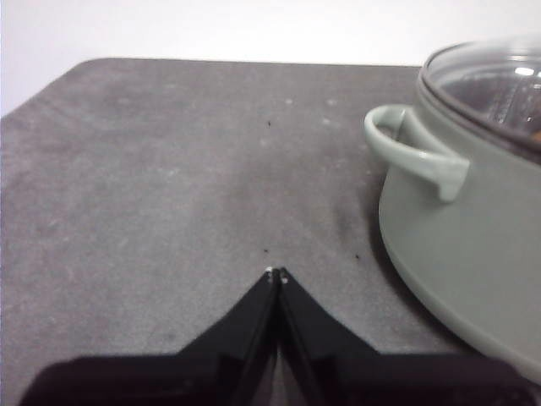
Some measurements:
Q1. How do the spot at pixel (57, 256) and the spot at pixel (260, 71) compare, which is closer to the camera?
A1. the spot at pixel (57, 256)

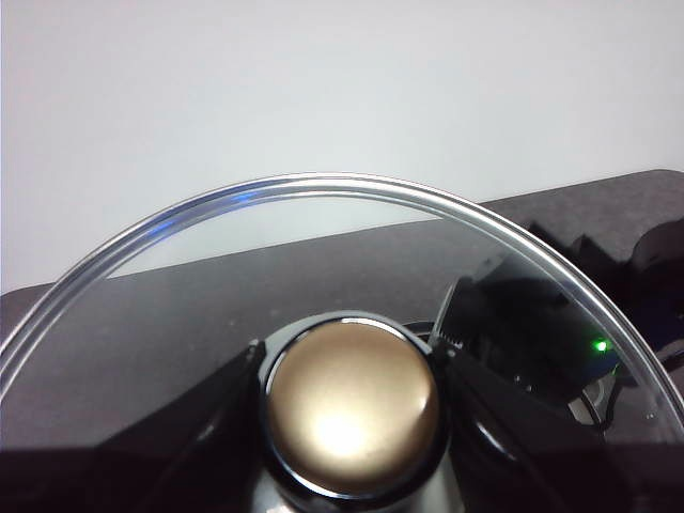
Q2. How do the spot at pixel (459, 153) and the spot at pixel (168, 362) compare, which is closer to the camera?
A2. the spot at pixel (168, 362)

